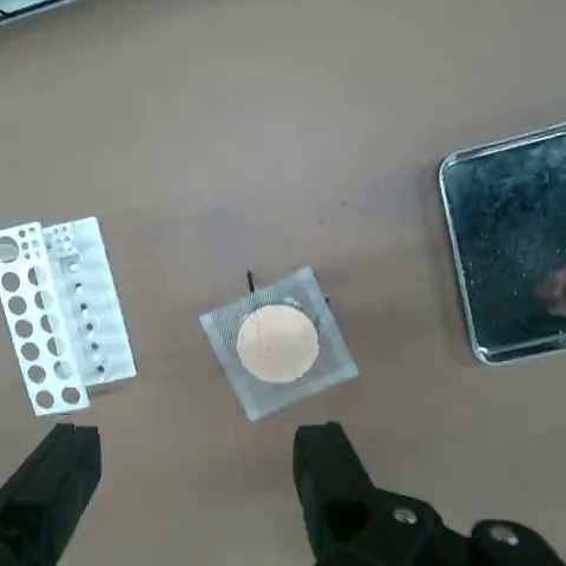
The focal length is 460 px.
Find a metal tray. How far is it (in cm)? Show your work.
Pixel: (524, 195)
Edges: (518, 135), (559, 351)
Size in pixels = sqrt((559 - 518)^2 + (351 - 135)^2) = 220 px
Real size: about 26.6 cm
Distance = focal length * real size / size in pixels = 460 * 26.6 / 220 = 55.6 cm
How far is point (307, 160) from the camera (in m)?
0.560
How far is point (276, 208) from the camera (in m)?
0.572
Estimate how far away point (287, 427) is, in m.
0.614
